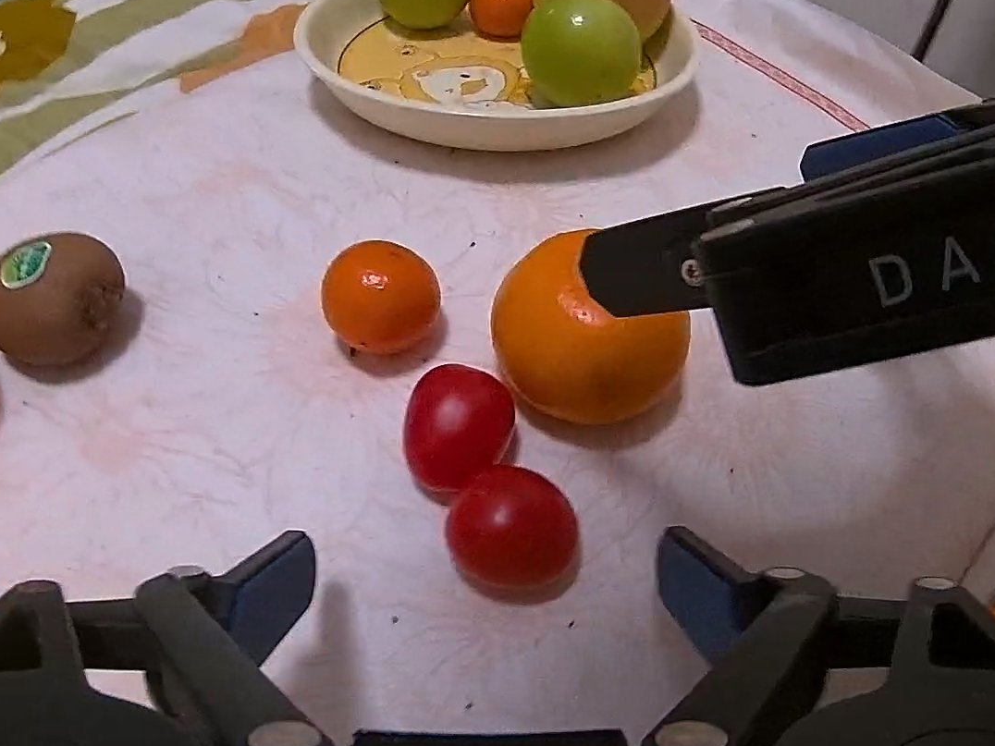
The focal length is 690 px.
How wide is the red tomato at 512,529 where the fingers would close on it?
3.3 centimetres

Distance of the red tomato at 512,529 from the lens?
16.3 centimetres

